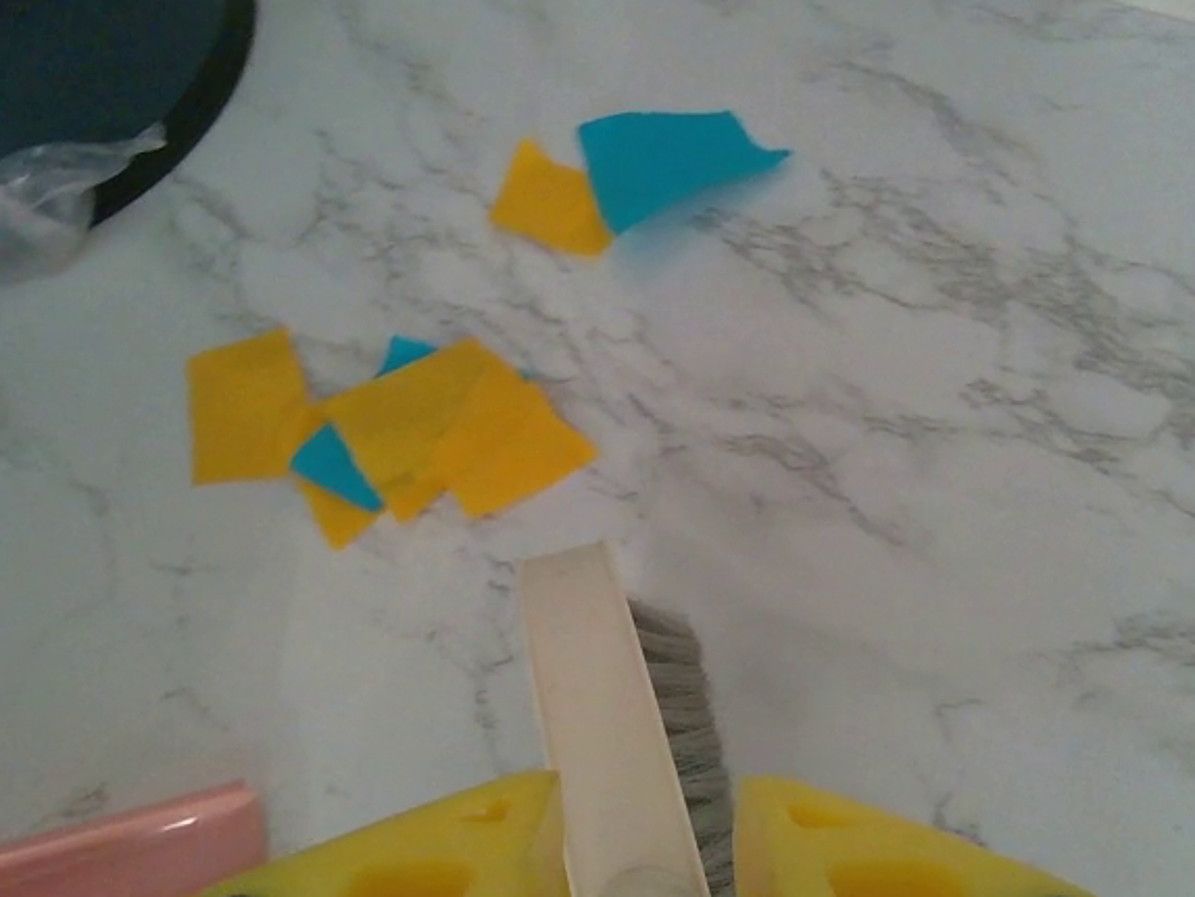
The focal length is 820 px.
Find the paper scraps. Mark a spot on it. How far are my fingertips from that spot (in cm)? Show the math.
Where the fingertips would meet: pixel (651, 814), depth ≈ 9.3 cm
Paper scraps: pixel (407, 428), depth ≈ 27.3 cm
Forward = object depth − fingertip depth = 27.3 − 9.3 = 18.0 cm
Right of the fingertips ≈ -8.0 cm
Down from the fingertips ≈ -5.9 cm
Distance = √(forward² + right² + down²) = √(18.0² + (-8.0)² + (-5.9)²) = 20.6 cm
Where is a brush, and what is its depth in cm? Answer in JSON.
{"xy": [595, 701], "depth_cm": 16.3}
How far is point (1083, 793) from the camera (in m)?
0.23
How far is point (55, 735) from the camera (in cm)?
24.4
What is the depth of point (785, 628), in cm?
25.0
